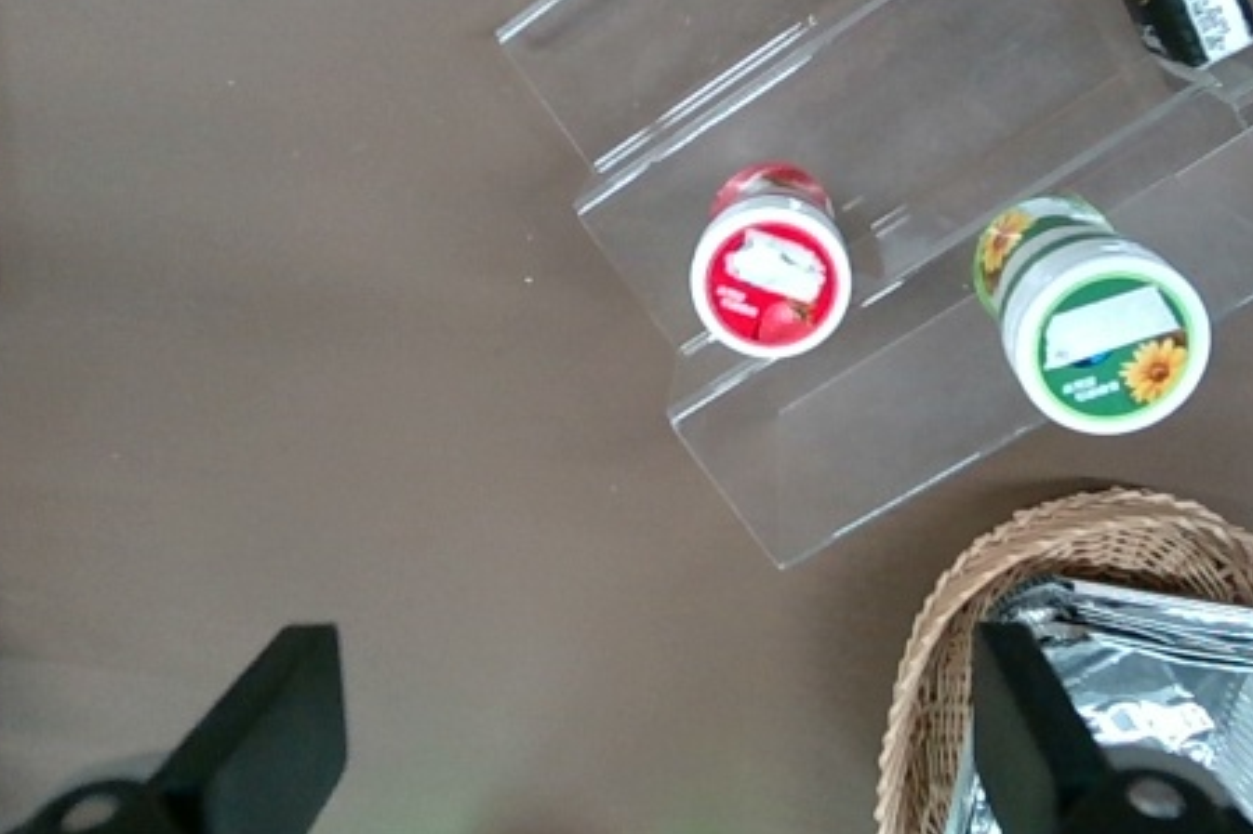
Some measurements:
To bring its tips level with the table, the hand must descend 389 mm.
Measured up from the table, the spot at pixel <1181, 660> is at 75 mm.
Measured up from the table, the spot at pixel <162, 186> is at 0 mm.
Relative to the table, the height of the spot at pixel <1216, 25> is 138 mm.
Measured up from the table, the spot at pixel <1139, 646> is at 76 mm.
